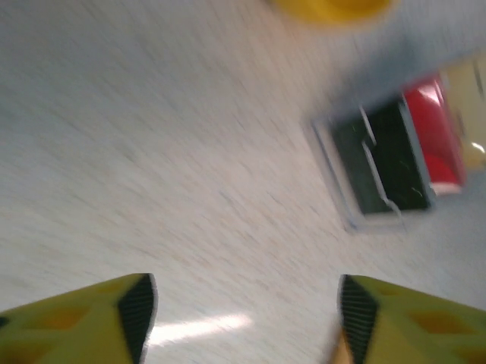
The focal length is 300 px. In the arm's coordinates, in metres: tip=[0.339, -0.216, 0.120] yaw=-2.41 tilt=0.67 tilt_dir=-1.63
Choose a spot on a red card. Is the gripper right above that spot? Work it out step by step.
Red card: pixel (433, 136)
Where the gripper would land: (163, 231)
Offset right in the picture ~ 0.190 m
Offset up in the picture ~ 0.067 m
Picture right, in the arm's axes = (cos(yaw), sin(yaw)) = (cos(-2.41), sin(-2.41)) = (-0.744, -0.668)
Picture up, in the arm's axes = (-sin(yaw), cos(yaw)) = (0.668, -0.744)
Move = offset right * picture right + offset up * picture up = 0.190 * (-0.744, -0.668) + 0.067 * (0.668, -0.744) = (-0.097, -0.177) m
Goal = tip + move = (0.339, -0.216) + (-0.097, -0.177) = (0.242, -0.393) m
Length of the move = sqrt((-0.097)**2 + (-0.177)**2) = 0.202 m
Lined up (within 0.02 m)? 0.202 >= 0.02, so no
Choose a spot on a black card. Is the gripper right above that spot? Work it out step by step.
Black card: pixel (384, 158)
Where the gripper would land: (163, 231)
Offset right in the picture ~ 0.157 m
Offset up in the picture ~ 0.049 m
Picture right, in the arm's axes = (cos(yaw), sin(yaw)) = (cos(-2.41), sin(-2.41)) = (-0.744, -0.668)
Picture up, in the arm's axes = (-sin(yaw), cos(yaw)) = (0.668, -0.744)
Move = offset right * picture right + offset up * picture up = 0.157 * (-0.744, -0.668) + 0.049 * (0.668, -0.744) = (-0.084, -0.141) m
Goal = tip + move = (0.339, -0.216) + (-0.084, -0.141) = (0.255, -0.357) m
Length of the move = sqrt((-0.084)**2 + (-0.141)**2) = 0.164 m
Lined up (within 0.02 m)? 0.164 >= 0.02, so no
